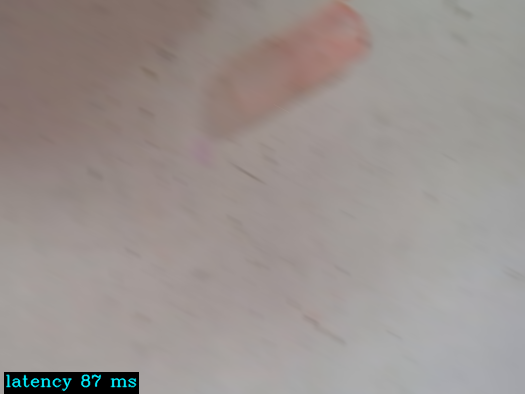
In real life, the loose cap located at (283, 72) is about 5.1 centimeters long.
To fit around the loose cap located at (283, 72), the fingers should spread 1.7 centimeters.
